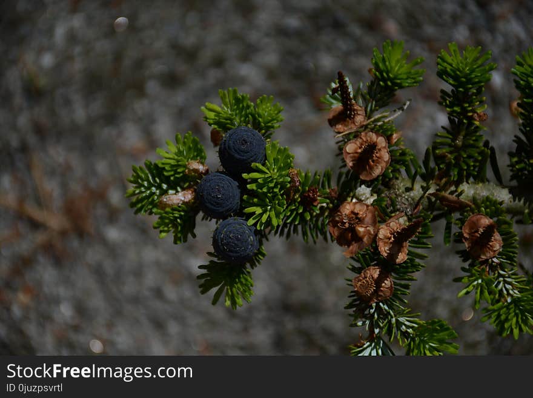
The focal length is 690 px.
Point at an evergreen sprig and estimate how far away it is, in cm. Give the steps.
Location: (463, 116)
Opposite edges: (460, 183), (466, 46)
Span in pixels = √((466 − 460)² + (183 − 46)²) = 137 px
Real span ≈ 8.3 cm
Distance = focal length × real span / span in pixels = 690 × 8.3 / 137 = 41.8 cm
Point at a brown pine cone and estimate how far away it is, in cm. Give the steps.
Location: (354, 226)
Opposite edges: (347, 256), (359, 202)
Span in pixels = √((359 − 347)² + (256 − 202)²) = 55 px
Real span ≈ 3.2 cm
Distance = focal length × real span / span in pixels = 690 × 3.2 / 55 = 40.1 cm
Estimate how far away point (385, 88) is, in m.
0.42
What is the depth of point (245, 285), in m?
0.42
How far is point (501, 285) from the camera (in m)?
0.41
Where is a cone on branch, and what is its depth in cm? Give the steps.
Location: (346, 109)
Opposite edges: (341, 71), (347, 130)
Span in pixels = √((347 − 341)² + (130 − 71)²) = 59 px
Real span ≈ 3.6 cm
Distance = focal length × real span / span in pixels = 690 × 3.6 / 59 = 42.1 cm
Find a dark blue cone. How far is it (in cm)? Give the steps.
Location: (241, 150)
Opposite edges: (225, 169), (257, 132)
Span in pixels = √((257 − 225)² + (169 − 132)²) = 49 px
Real span ≈ 2.8 cm
Distance = focal length × real span / span in pixels = 690 × 2.8 / 49 = 39.4 cm
